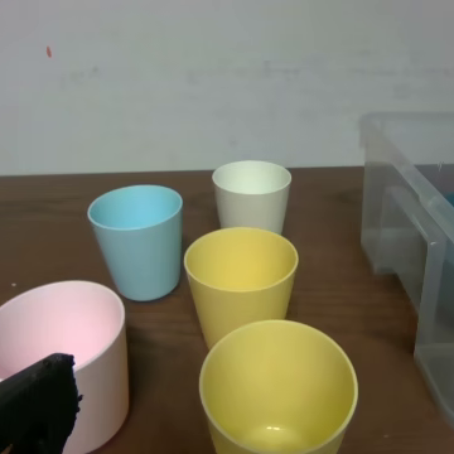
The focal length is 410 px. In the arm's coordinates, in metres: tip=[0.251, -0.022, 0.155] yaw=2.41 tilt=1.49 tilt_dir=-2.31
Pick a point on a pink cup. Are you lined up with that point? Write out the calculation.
Pink cup: at (66, 317)
Where the gripper would land if it went straight down: below the picture
Offset right in the picture ≈ -0.121 m
Offset up in the picture ≈ 0.128 m
Picture right, in the arm's axes = (cos(yaw), sin(yaw)) = (cos(2.41), sin(2.41)) = (-0.744, 0.668)
Picture up, in the arm's axes = (-sin(yaw), cos(yaw)) = (-0.668, -0.744)
Move = offset right × picture right + offset up × picture up = -0.121 × (-0.744, 0.668) + 0.128 × (-0.668, -0.744) = (0.005, -0.176) m
Target = tip + move = (0.251, -0.022) + (0.005, -0.176) = (0.256, -0.198) m
Length of the move = √(0.005² + (-0.176)²) = 0.176 m
Lined up (within 0.02 m)? 0.176 ≥ 0.02, so no
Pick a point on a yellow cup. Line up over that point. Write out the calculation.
Yellow cup: at (240, 260)
Where the gripper would land if it went straight down: below the picture
Offset right in the picture ≈ -0.014 m
Offset up in the picture ≈ 0.196 m
Picture right, in the arm's axes = (cos(yaw), sin(yaw)) = (cos(2.41), sin(2.41)) = (-0.744, 0.668)
Picture up, in the arm's axes = (-sin(yaw), cos(yaw)) = (-0.668, -0.744)
Move = offset right × picture right + offset up × picture up = -0.014 × (-0.744, 0.668) + 0.196 × (-0.668, -0.744) = (-0.121, -0.155) m
Target = tip + move = (0.251, -0.022) + (-0.121, -0.155) = (0.130, -0.177) m
Length of the move = √((-0.121)² + (-0.155)²) = 0.197 m
Lined up before moving (within 0.02 m)? 0.197 ≥ 0.02, so no
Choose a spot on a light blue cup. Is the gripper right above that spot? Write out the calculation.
Light blue cup: at (133, 215)
Where the gripper would land if it went straight down: below the picture
Offset right in the picture ≈ -0.112 m
Offset up in the picture ≈ 0.253 m
Picture right, in the arm's axes = (cos(yaw), sin(yaw)) = (cos(2.41), sin(2.41)) = (-0.744, 0.668)
Picture up, in the arm's axes = (-sin(yaw), cos(yaw)) = (-0.668, -0.744)
Move = offset right × picture right + offset up × picture up = -0.112 × (-0.744, 0.668) + 0.253 × (-0.668, -0.744) = (-0.086, -0.263) m
Target = tip + move = (0.251, -0.022) + (-0.086, -0.263) = (0.165, -0.285) m
Length of the move = √((-0.086)² + (-0.263)²) = 0.277 m
Lined up (within 0.02 m)? 0.277 ≥ 0.02, so no
